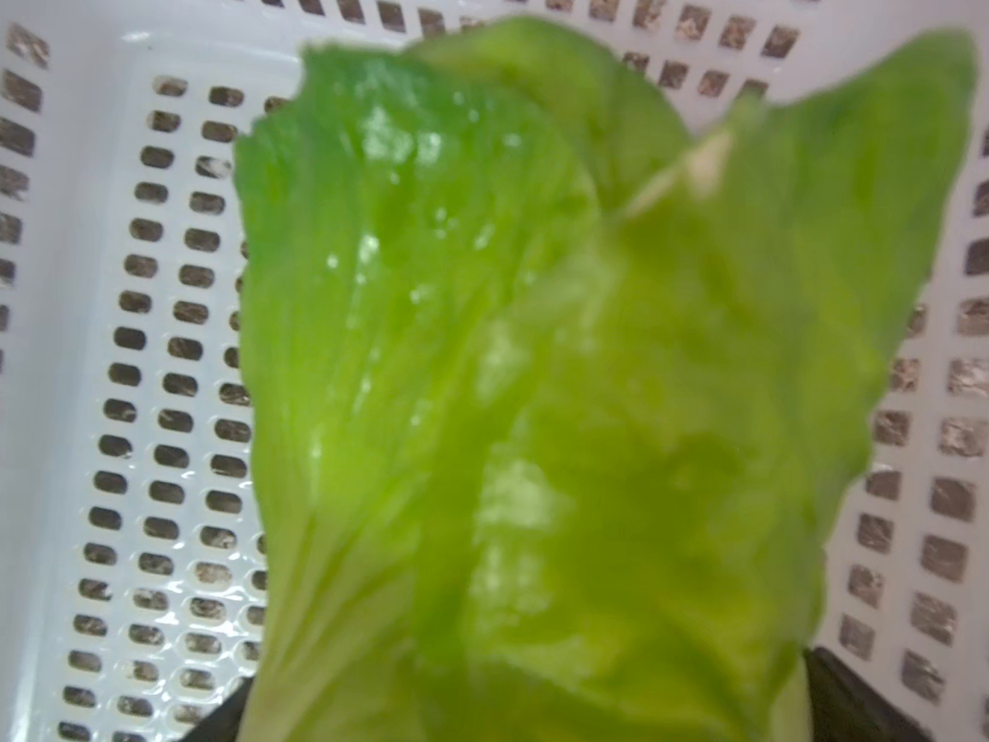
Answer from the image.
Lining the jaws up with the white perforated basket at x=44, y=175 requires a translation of 12.7 cm to the left and 7.6 cm up.
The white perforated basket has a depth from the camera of 12.8 cm.
